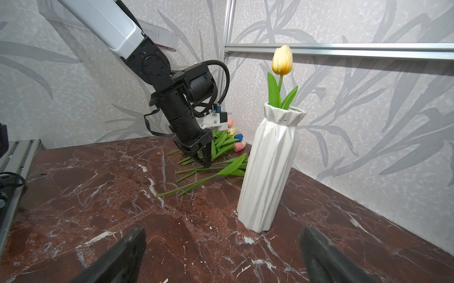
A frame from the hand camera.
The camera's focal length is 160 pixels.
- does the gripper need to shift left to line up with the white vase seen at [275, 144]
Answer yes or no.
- no
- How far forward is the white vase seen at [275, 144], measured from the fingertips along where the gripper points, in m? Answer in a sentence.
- Looking down the gripper's axis, the fingertips are behind the white vase seen at [275, 144] by 0.179 m.
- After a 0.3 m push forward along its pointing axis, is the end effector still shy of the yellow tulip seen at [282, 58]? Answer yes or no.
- no
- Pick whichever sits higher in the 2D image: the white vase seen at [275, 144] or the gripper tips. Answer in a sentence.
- The white vase seen at [275, 144] is higher in the 2D image.
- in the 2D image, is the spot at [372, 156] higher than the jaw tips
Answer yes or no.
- Yes.
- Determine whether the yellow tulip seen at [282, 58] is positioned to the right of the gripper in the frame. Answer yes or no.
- yes
